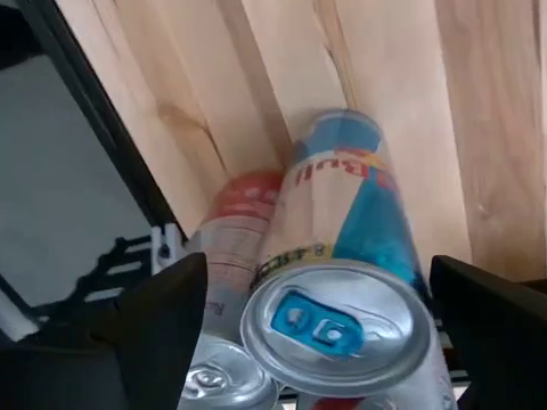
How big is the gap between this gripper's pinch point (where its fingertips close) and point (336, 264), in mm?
18

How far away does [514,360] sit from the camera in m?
0.070

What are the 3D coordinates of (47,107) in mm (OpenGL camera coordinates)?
(-138, 60, -232)

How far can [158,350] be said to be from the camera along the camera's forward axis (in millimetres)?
75

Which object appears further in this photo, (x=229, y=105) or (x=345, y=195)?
(x=229, y=105)

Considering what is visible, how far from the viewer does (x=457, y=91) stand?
0.186 m

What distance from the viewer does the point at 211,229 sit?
0.179 m

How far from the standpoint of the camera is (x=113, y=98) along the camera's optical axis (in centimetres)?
22.3

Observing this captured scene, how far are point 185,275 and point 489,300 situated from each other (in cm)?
6.9

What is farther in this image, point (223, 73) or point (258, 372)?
point (223, 73)

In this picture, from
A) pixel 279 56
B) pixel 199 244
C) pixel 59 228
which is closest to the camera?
pixel 199 244

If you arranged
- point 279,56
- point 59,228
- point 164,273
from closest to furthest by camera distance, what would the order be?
point 164,273 → point 279,56 → point 59,228

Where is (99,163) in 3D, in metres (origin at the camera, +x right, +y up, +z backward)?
(-0.114, 0.027, -0.248)

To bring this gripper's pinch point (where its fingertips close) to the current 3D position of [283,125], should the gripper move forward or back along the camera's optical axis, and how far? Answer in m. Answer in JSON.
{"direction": "forward", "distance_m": 0.104}

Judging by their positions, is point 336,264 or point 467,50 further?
point 467,50

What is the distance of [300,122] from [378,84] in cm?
4.7

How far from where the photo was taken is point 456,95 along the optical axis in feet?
0.615

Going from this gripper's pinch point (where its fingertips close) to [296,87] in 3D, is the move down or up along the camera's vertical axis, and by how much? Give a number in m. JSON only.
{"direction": "up", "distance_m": 0.083}

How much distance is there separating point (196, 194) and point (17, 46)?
0.131 m

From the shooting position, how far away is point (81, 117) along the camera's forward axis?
0.233 metres

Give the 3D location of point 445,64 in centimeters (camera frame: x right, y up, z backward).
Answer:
(8.7, 7.1, -18.1)

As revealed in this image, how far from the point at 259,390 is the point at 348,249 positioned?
0.077 meters

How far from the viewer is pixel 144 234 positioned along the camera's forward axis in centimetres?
27.2

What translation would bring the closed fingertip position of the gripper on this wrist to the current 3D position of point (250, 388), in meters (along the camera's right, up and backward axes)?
(-0.025, -0.051, -0.032)

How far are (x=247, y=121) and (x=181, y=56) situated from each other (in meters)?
0.049

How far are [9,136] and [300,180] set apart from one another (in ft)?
0.717

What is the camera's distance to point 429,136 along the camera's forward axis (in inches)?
7.89
